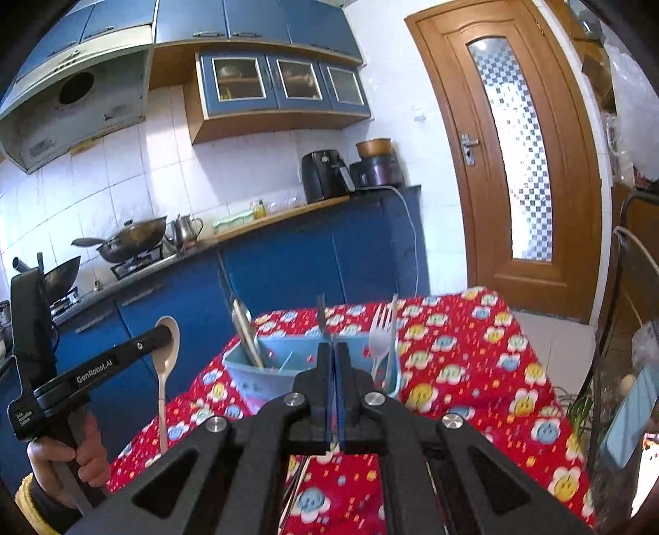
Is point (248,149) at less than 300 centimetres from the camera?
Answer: yes
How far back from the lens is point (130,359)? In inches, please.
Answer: 5.5 inches
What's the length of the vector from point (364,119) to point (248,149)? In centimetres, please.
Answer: 81.4 centimetres
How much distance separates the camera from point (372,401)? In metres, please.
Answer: 0.077 metres
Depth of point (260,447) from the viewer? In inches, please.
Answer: 2.2 inches
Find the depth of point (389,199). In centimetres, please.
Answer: 128.0 centimetres
